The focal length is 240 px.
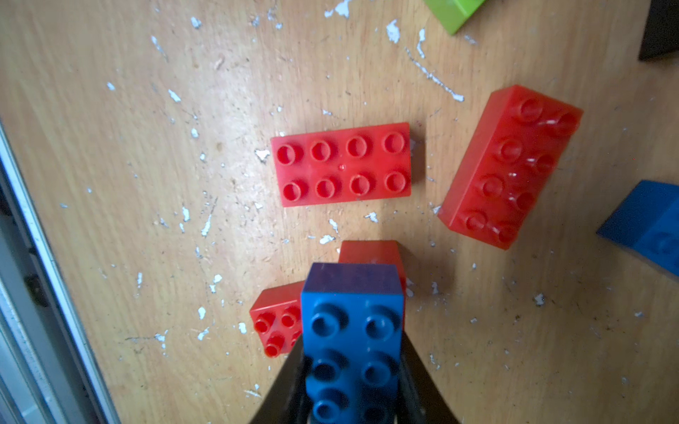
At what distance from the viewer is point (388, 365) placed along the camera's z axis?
75 mm

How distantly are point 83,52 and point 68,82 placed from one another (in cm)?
1.9

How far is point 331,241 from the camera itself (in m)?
0.140

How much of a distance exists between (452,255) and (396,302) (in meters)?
0.079

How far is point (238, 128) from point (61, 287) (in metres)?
0.202

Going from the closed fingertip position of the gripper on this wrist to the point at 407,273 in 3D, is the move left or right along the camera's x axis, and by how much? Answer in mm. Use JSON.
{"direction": "right", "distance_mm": 37}

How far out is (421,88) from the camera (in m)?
0.115

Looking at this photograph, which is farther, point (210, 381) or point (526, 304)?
point (210, 381)

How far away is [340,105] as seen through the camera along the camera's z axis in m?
0.120

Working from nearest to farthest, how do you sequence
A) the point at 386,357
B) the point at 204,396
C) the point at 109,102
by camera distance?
the point at 386,357
the point at 109,102
the point at 204,396

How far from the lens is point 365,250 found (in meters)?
0.127

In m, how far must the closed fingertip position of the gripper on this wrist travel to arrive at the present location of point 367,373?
0.020

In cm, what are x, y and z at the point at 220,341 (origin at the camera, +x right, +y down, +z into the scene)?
(-8.7, 8.7, 16.8)

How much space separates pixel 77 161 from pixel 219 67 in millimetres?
105

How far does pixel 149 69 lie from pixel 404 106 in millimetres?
133

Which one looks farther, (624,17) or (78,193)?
(78,193)

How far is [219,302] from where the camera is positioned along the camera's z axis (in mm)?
159

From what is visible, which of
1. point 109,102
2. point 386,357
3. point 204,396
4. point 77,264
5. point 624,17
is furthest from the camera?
point 204,396

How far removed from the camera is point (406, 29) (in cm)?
10.9

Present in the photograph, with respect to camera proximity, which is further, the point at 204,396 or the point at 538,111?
the point at 204,396

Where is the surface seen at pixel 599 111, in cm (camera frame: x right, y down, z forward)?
(12.1, -4.4, 11.2)

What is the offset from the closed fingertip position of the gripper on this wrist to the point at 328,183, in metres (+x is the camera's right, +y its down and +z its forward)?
(-0.008, -0.062, 0.016)

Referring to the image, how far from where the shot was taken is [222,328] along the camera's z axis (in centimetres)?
16.5

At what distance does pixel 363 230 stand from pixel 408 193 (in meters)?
0.037

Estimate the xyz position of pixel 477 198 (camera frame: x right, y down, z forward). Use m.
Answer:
(0.061, -0.005, 0.109)

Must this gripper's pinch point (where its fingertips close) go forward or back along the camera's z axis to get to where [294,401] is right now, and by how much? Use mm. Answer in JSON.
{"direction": "back", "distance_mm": 26}

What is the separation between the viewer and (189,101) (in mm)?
126
